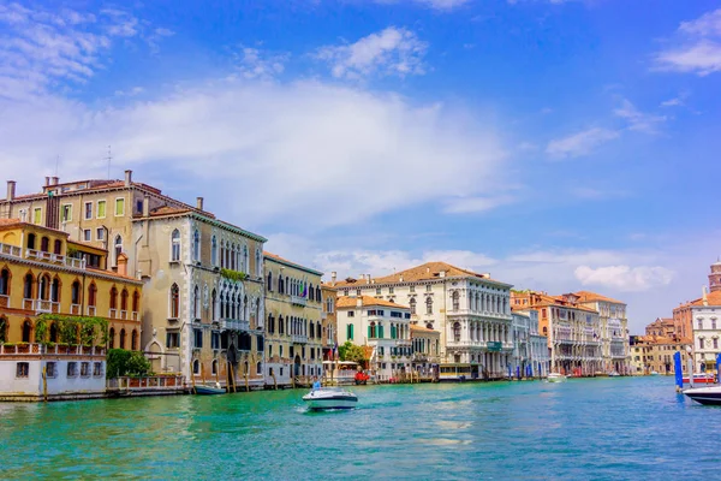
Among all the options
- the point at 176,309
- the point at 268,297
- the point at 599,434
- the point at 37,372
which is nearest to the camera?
the point at 599,434

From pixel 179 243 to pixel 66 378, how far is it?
13782 mm

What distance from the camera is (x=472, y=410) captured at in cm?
3422

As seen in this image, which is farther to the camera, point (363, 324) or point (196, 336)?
point (363, 324)

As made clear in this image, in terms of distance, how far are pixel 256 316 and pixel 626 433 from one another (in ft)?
108

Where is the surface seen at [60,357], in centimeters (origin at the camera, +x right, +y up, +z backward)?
(-1243, -486, -3431)

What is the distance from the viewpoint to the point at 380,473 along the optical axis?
1692cm

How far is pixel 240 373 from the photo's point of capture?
170 ft

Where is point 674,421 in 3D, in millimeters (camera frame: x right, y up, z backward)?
(10729, -6175, -28250)

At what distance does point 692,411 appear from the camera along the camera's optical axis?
32.2m

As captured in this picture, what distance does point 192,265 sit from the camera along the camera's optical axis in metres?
46.8

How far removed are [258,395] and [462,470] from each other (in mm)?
30299

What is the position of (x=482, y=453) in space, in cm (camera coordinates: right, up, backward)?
(291, -509, -1973)

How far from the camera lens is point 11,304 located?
3544 centimetres

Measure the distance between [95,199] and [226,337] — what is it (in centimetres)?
1136

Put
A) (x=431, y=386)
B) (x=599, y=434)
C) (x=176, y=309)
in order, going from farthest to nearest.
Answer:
(x=431, y=386), (x=176, y=309), (x=599, y=434)

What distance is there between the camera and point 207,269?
48.5 metres

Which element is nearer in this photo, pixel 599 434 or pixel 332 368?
pixel 599 434

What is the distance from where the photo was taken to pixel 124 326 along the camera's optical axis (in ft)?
142

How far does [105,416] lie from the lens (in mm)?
27438

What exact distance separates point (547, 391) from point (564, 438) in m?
33.6

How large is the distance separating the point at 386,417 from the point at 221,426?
712 cm

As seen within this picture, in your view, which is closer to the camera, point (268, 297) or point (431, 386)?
point (268, 297)
